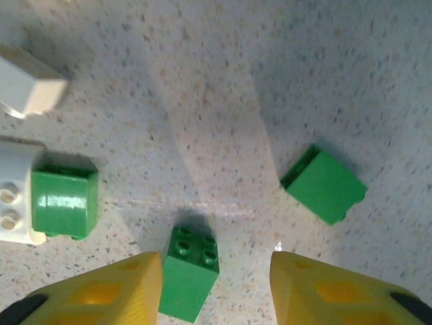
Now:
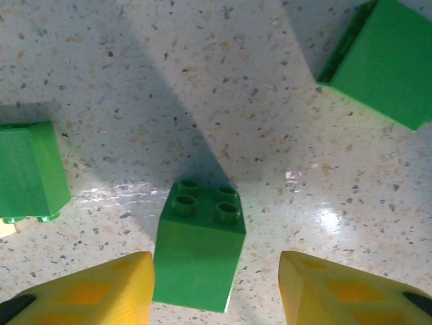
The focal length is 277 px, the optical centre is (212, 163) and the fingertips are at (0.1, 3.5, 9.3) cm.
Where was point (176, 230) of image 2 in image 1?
[175, 263]
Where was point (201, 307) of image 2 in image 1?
[180, 317]
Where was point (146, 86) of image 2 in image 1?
[170, 162]
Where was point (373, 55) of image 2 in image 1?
[313, 179]
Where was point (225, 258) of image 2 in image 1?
[203, 286]
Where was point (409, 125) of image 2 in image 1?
[328, 222]
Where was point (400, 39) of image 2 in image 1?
[329, 174]
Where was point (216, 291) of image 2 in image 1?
[192, 308]
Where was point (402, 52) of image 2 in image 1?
[330, 181]
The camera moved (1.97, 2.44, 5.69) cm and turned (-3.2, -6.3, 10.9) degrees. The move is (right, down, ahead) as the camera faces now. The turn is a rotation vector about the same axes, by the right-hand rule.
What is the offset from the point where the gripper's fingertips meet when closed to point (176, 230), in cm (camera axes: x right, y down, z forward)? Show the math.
Same point in image 1: (175, 263)
Lens distortion: small
With the camera's turn undone = (175, 263) rotated by (3.2, 6.3, -10.9) degrees = (224, 248)
Disparity in x = 224 − 176 = 48 px
Pixels from centre = 224 − 212 = 12 px
Depth = (focal length × move right − pixels from centre × move ahead) ÷ disparity = (277 × 1.97 − 12 × 5.69) ÷ 48 = (545.69 − 68.28) ÷ 48 = 477.41 ÷ 48 = 9.9 cm
Right of the camera = (x − centre x) × depth ÷ focal length = (176 − 212) × 9.9 ÷ 277 = -1.3 cm
Down from the camera = (y − centre y) × depth ÷ focal length = (230 − 163) × 9.9 ÷ 277 = 2.4 cm
Offset = (right, down, depth) − fingertips = (-1.3, 2.4, 9.9) − (0.1, 3.5, 9.3) = (-1.4, -1.1, 0.6) cm
Between the fingers? maybe
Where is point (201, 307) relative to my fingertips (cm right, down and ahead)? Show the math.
Same point in image 1: (180, 317)
Lens distortion: small
With the camera's turn undone = (180, 317) rotated by (3.2, 6.3, -10.9) degrees = (238, 298)
Disparity in x = 238 − 201 = 37 px
Pixels from centre = 238 − 212 = 26 px
Depth = (focal length × move right − pixels from centre × move ahead) ÷ disparity = (277 × 1.97 − 26 × 5.69) ÷ 37 = (545.69 − 147.94) ÷ 37 = 397.75 ÷ 37 = 10.8 cm
Right of the camera = (x − centre x) × depth ÷ focal length = (201 − 212) × 10.8 ÷ 277 = -0.4 cm
Down from the camera = (y − centre y) × depth ÷ focal length = (307 − 163) × 10.8 ÷ 277 = 5.6 cm
Offset = (right, down, depth) − fingertips = (-0.4, 5.6, 10.8) − (0.1, 3.5, 9.3) = (-0.5, 2.1, 1.5) cm
Between the fingers? no
